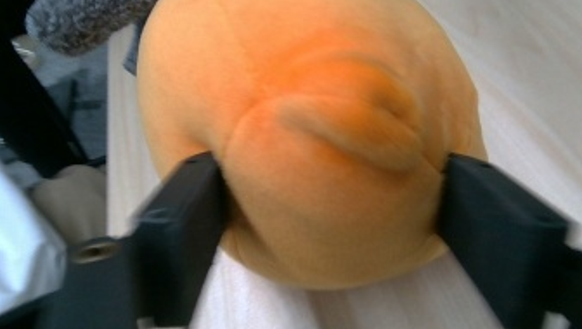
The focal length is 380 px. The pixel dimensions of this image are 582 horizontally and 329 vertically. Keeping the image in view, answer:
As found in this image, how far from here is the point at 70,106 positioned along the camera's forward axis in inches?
49.84

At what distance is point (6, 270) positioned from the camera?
24.9cm

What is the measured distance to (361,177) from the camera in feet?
0.266

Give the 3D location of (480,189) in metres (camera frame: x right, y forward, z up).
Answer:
(0.040, 0.079, -0.005)

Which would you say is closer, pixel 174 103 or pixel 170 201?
pixel 170 201

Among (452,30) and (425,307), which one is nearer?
(425,307)

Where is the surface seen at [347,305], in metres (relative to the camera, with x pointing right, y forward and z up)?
(0.024, 0.159, -0.059)

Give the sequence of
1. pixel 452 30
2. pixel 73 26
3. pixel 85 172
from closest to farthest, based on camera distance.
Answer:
pixel 73 26, pixel 452 30, pixel 85 172

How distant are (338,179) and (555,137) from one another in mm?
155

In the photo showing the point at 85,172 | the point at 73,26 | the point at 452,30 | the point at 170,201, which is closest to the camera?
the point at 170,201

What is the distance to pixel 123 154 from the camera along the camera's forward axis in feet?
0.751

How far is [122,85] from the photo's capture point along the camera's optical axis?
0.265m

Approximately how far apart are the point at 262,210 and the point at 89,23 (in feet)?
0.384

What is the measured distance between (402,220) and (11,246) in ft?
0.911

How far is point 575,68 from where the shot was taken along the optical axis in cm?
19.8

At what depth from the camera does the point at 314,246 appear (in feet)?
0.286

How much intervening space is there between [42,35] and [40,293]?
0.179m

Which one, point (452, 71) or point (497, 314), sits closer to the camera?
point (497, 314)

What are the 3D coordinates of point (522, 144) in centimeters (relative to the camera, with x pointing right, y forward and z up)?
(11.3, 18.1, 1.0)

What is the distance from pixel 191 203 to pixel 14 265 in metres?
0.249

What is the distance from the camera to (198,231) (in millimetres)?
75

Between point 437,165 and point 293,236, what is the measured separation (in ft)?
0.128

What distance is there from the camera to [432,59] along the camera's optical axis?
0.092 metres
